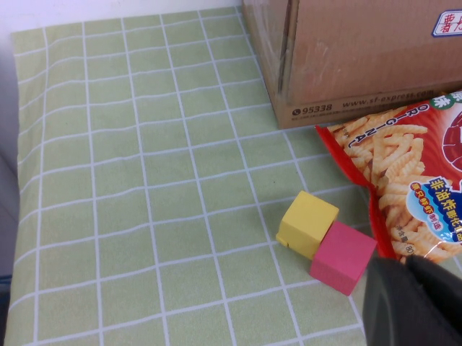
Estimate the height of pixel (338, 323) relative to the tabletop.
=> 0.0 centimetres.
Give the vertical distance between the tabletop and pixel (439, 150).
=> 6.6 centimetres.
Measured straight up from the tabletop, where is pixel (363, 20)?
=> 12.7 centimetres.
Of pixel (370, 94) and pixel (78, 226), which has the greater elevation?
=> Pixel (370, 94).
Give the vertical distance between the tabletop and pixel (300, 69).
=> 8.5 centimetres.
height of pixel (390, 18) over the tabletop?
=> 12.6 centimetres.
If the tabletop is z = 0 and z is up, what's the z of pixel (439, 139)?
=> 6.7 centimetres.
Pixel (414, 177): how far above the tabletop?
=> 5.9 centimetres.
